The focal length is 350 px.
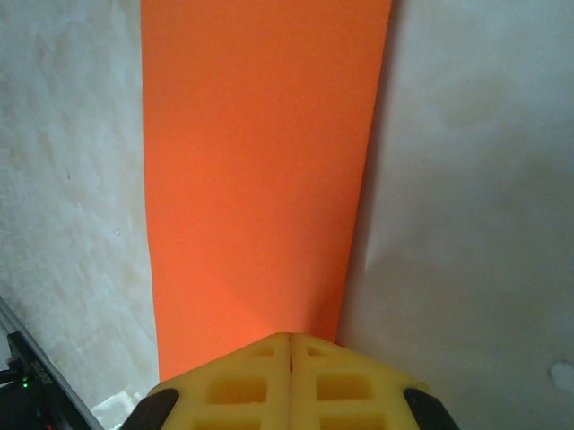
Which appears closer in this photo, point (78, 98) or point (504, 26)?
point (504, 26)

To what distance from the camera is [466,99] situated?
6.6 centimetres

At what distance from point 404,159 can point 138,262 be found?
137 millimetres

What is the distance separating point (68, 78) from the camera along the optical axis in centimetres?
17.5

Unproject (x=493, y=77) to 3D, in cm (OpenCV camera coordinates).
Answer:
(3.7, -2.5, 6.3)

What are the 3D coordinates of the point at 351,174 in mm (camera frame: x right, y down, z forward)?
(15, -11, 83)

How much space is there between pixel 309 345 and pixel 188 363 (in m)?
0.09

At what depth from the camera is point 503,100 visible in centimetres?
6.2

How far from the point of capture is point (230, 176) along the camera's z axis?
0.365 feet

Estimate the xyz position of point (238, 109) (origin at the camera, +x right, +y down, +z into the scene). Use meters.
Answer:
(-0.014, -0.032, 0.103)

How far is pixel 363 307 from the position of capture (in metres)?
0.09

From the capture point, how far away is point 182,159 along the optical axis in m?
0.13

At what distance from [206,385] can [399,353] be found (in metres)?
0.05

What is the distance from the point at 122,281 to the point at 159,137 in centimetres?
9.1

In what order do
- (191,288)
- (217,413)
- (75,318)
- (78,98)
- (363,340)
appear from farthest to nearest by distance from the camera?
1. (75,318)
2. (78,98)
3. (191,288)
4. (363,340)
5. (217,413)

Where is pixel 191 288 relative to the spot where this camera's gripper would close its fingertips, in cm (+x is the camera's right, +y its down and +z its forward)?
(-3.9, -0.8, 4.6)

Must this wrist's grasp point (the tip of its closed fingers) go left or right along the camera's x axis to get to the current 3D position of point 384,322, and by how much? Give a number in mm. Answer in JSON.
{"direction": "right", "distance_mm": 24}

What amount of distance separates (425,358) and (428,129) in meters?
0.05

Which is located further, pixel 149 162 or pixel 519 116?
pixel 149 162

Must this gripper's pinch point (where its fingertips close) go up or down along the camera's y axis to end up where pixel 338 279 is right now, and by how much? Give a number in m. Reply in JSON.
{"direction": "up", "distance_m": 0.019}

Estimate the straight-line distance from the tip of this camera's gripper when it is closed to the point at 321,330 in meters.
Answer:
0.01

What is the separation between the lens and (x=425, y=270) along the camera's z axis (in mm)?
78

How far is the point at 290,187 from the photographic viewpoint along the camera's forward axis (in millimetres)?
96

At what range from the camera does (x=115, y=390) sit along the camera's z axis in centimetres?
23.0

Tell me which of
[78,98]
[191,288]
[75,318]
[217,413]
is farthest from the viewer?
[75,318]

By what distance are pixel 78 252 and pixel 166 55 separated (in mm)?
154

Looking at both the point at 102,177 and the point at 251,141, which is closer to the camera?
the point at 251,141
